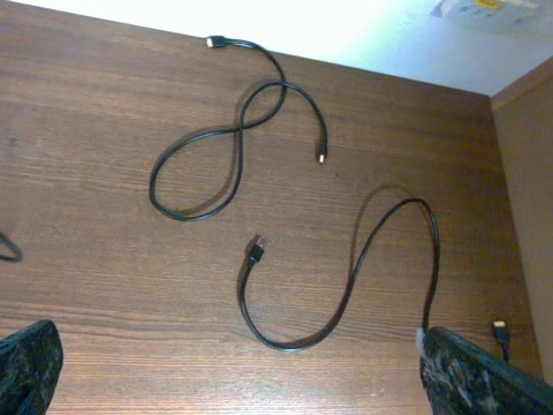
In camera coordinates, pixel <486, 268> has a depth of 594 millimeters.
Of the two, pixel <350, 65> and pixel <47, 144>, the farther is pixel <350, 65>.
The distance from the camera to pixel <493, 43> is 579 millimeters.
Looking through the camera, pixel <262, 91> is about 550 millimeters away.
The estimated depth of pixel <146, 276> from the camera is 424 millimeters.
